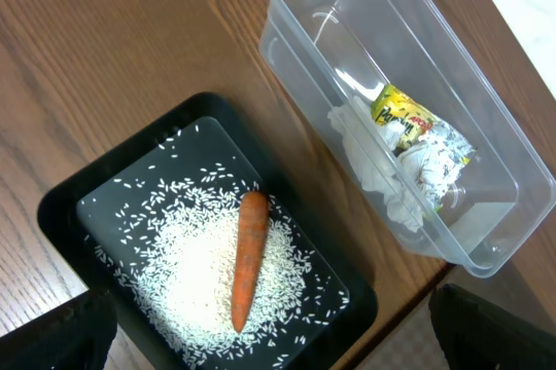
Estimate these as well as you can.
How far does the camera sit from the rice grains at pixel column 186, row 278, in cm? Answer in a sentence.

Looking through the camera, the rice grains at pixel column 186, row 278 is about 31.4 centimeters away.

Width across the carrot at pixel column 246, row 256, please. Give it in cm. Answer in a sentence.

To fit around the carrot at pixel column 246, row 256, the fingers should spread 2.3 centimeters.

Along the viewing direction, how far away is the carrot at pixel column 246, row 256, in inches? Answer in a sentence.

Relative to the camera, the carrot at pixel column 246, row 256 sits at a depth of 12.2 inches.

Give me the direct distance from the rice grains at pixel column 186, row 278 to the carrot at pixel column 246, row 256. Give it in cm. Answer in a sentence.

The distance of the rice grains at pixel column 186, row 278 from the carrot at pixel column 246, row 256 is about 6.1 centimeters.

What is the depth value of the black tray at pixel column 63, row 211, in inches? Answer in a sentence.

The black tray at pixel column 63, row 211 has a depth from the camera of 11.4 inches.

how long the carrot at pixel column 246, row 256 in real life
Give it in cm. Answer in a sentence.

Along its longest axis, the carrot at pixel column 246, row 256 measures 12.8 centimeters.

